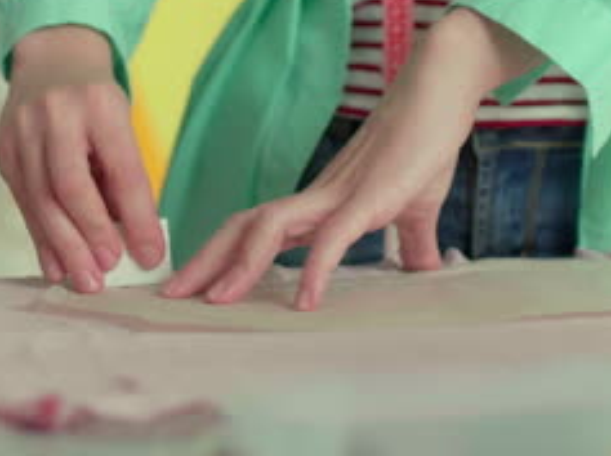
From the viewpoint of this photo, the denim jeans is one hundred forty-three centimetres away.
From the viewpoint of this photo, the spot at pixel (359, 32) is one hundred fifty centimetres away.
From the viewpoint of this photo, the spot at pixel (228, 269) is one hundred twenty-four centimetres away.
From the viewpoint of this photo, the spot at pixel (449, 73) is one hundred twenty-one centimetres away.
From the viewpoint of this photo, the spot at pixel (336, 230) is one hundred nineteen centimetres away.
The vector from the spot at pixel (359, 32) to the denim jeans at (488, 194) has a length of sixteen centimetres.
